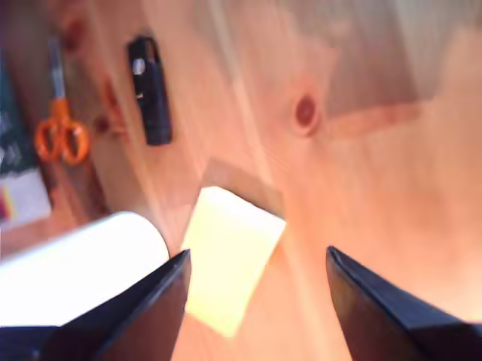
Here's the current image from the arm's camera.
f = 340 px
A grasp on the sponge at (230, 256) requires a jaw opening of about 2.2 inches.
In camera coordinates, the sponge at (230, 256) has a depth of 8.2 inches.
